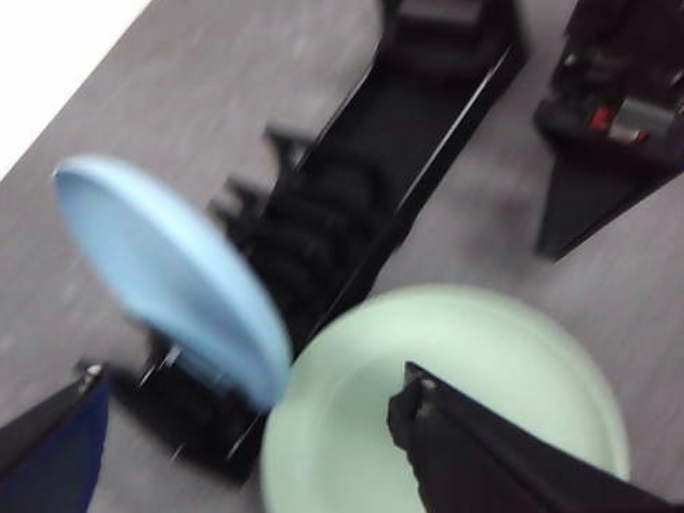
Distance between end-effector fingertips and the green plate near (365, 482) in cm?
30.3
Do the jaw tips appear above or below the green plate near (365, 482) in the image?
above
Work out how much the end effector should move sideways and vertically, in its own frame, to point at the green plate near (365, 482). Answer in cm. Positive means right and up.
(6.9, -20.3)
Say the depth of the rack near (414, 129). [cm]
51.4
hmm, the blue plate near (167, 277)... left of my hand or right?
left
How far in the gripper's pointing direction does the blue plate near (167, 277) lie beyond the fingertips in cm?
31.6
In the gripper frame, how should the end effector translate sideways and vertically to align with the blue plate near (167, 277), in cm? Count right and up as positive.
(-6.4, -10.6)
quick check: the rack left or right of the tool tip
right
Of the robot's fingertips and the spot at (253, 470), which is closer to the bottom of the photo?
the spot at (253, 470)
